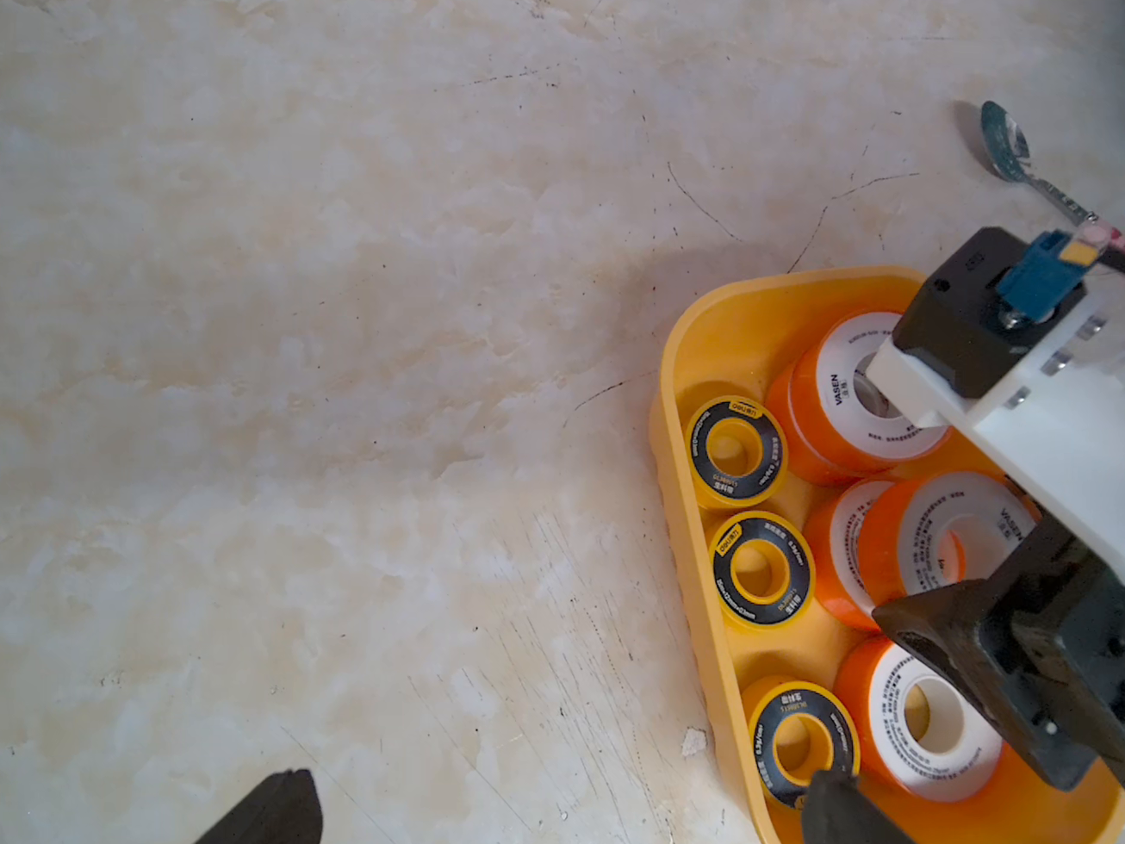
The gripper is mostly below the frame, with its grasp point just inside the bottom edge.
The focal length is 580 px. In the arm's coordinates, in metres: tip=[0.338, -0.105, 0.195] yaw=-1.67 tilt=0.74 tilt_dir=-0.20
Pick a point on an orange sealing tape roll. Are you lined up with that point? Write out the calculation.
Orange sealing tape roll: pixel (835, 521)
Where the gripper would land if it went straight down: (507, 710)
Offset right in the picture ≈ 0.152 m
Offset up in the picture ≈ 0.079 m
Picture right, in the arm's axes = (cos(yaw), sin(yaw)) = (cos(-1.67), sin(-1.67)) = (-0.099, -0.995)
Picture up, in the arm's axes = (-sin(yaw), cos(yaw)) = (0.995, -0.099)
Move = offset right × picture right + offset up × picture up = 0.152 × (-0.099, -0.995) + 0.079 × (0.995, -0.099) = (0.064, -0.159) m
Target = tip + move = (0.338, -0.105) + (0.064, -0.159) = (0.402, -0.264) m
Distance to move = √(0.064² + (-0.159)²) = 0.171 m
Lined up (within 0.02 m)? 0.171 ≥ 0.02, so no
